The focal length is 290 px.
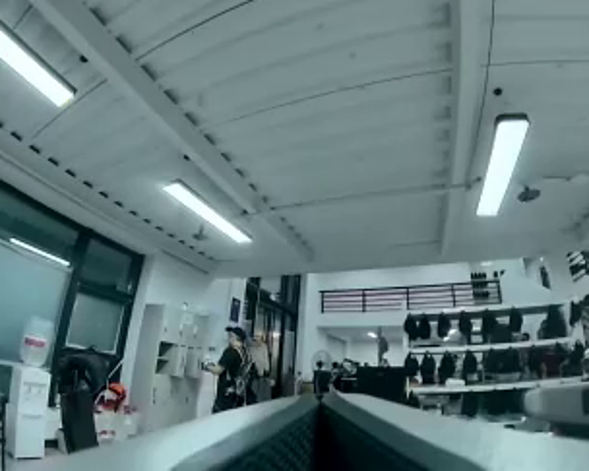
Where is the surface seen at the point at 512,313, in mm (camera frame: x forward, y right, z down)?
(2520, 2247, 794)

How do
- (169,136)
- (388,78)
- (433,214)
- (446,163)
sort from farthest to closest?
(433,214) > (446,163) > (169,136) > (388,78)

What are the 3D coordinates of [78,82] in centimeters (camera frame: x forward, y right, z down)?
(173.6, -156.5, -111.1)

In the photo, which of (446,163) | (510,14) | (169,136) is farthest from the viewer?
(446,163)

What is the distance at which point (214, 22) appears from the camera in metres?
1.404

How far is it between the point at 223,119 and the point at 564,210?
11.884ft

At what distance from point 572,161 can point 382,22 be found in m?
2.137

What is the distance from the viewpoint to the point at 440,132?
1.985m

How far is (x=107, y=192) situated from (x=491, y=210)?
3.994 meters

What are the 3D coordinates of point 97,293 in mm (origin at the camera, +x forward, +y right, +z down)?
(3335, -2517, 724)

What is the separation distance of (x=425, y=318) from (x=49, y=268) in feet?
13.994

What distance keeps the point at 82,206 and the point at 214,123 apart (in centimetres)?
203.9

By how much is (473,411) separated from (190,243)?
421.8cm

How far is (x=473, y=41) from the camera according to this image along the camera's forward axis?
45.91 inches

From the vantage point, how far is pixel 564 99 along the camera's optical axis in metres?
1.458

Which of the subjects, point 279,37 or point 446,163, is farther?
point 446,163

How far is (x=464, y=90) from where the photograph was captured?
1.433 meters

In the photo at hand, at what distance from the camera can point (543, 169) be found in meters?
2.106

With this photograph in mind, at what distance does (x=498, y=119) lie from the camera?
1414 mm

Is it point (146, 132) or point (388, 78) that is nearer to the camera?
point (388, 78)

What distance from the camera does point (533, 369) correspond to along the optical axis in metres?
2.223

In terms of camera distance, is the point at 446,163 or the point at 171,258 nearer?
the point at 446,163

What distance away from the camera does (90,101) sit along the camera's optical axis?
1911 millimetres
